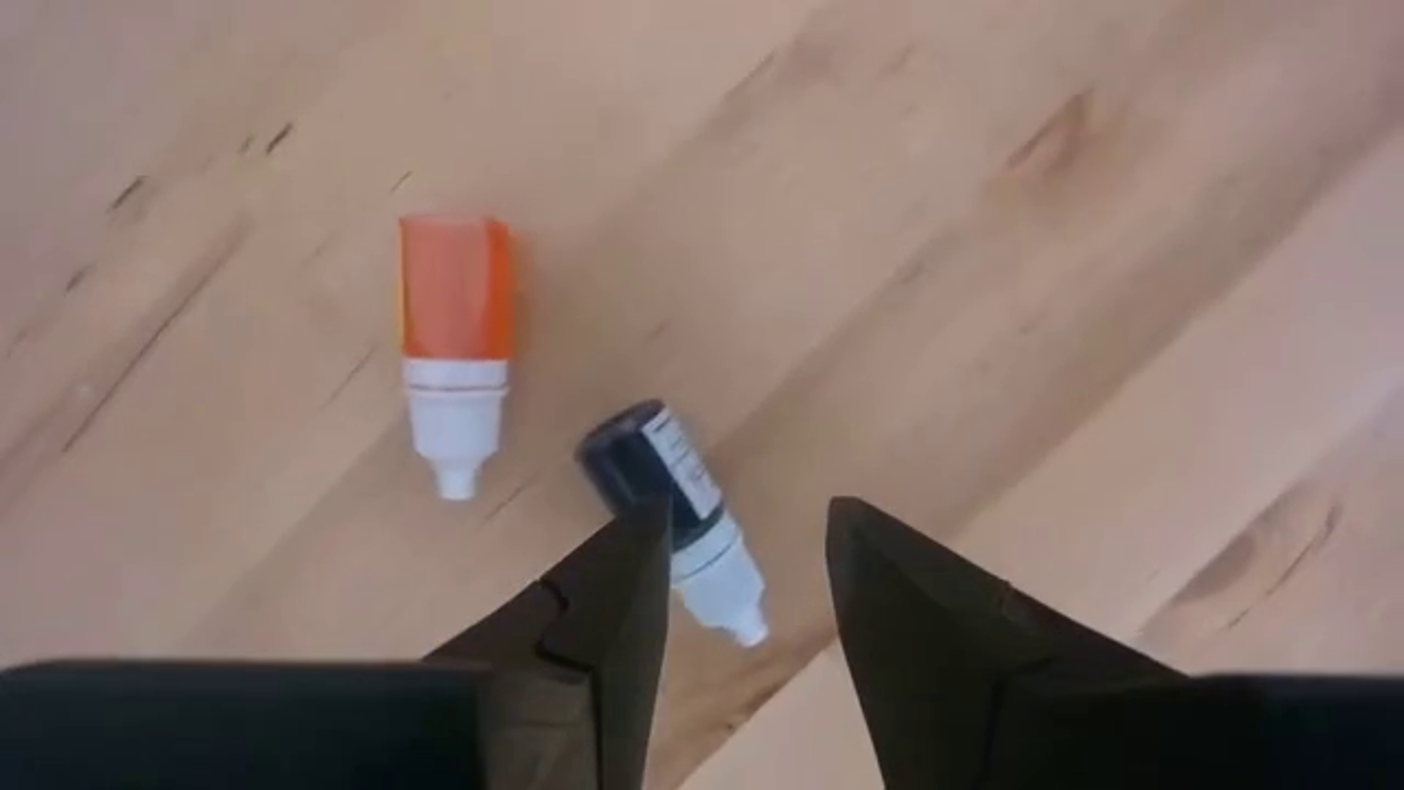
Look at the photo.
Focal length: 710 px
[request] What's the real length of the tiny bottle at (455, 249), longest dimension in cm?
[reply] 4.8 cm
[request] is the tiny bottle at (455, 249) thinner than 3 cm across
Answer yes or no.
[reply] Yes
